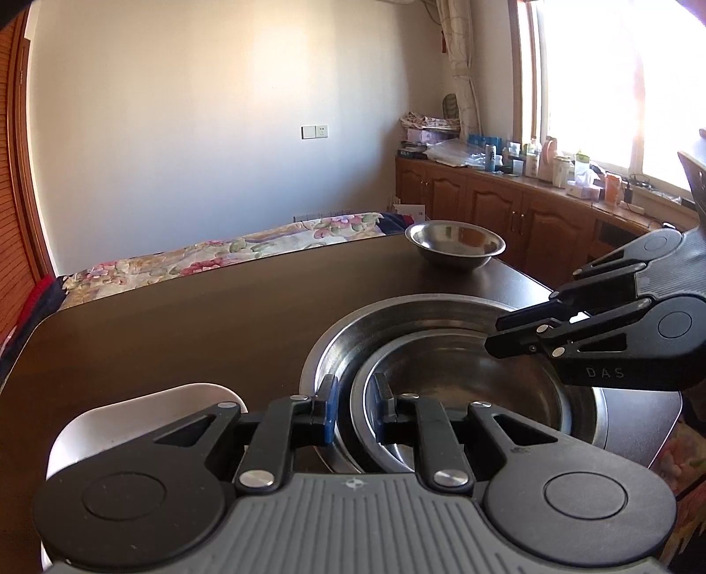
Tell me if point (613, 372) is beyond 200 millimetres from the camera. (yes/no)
no
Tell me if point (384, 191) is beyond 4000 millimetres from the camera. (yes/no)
no
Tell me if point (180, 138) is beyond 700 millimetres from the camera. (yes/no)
yes
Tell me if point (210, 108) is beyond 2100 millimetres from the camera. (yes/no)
no
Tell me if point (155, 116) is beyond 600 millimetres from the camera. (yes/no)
yes
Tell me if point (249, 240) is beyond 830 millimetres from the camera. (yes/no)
yes
